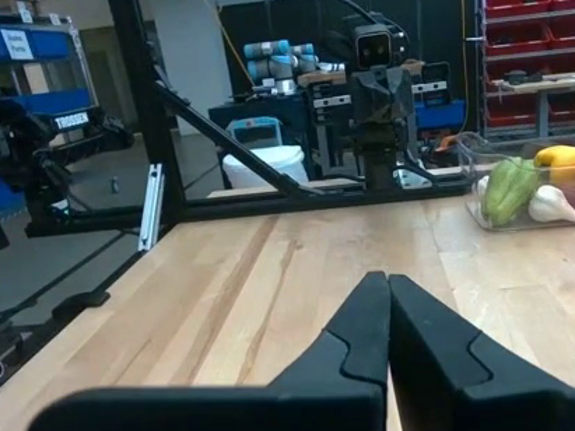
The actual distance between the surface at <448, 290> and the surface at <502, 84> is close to 3.34 metres.
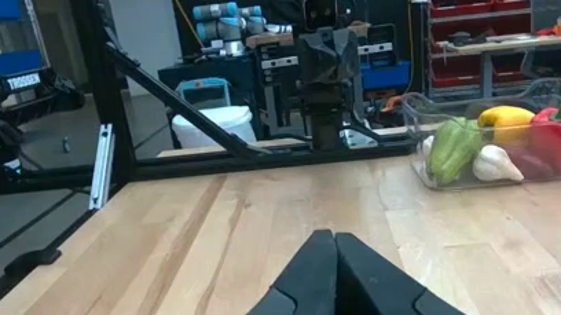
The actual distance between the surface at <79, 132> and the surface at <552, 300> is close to 4.11 metres.
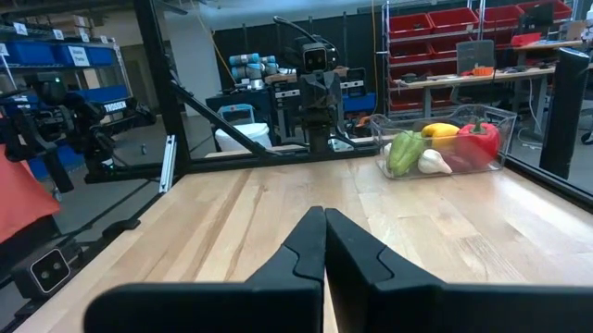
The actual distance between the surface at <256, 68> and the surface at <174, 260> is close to 2.72 metres.
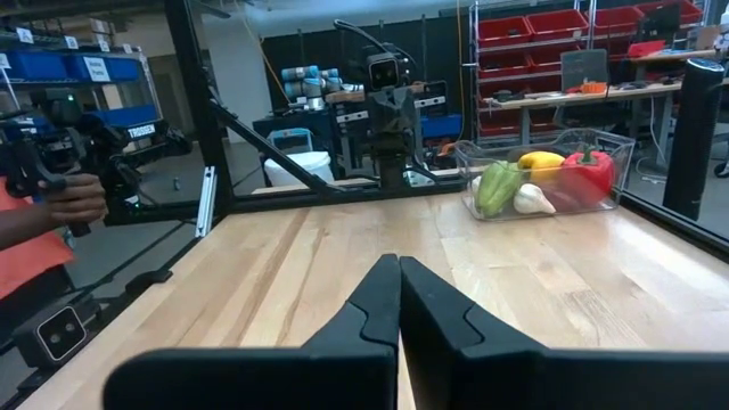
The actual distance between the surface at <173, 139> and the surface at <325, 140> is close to 2.01 metres.
